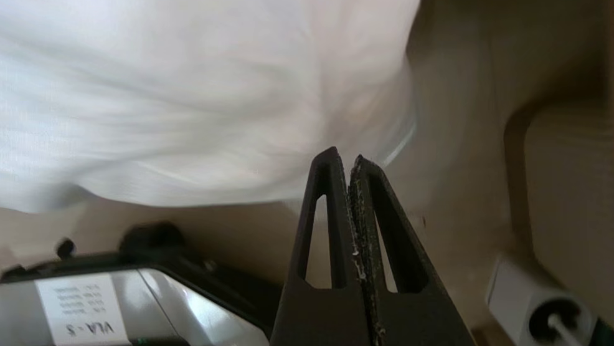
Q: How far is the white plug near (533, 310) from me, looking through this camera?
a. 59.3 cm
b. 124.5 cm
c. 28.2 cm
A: a.
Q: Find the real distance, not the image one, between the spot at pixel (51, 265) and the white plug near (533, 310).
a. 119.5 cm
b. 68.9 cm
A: b.
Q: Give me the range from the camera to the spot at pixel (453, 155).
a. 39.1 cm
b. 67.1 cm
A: b.
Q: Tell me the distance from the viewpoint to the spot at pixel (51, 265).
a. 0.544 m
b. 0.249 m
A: a.
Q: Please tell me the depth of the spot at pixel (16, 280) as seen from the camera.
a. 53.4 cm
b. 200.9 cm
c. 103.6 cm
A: a.
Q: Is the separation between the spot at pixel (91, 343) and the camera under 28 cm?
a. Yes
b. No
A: b.
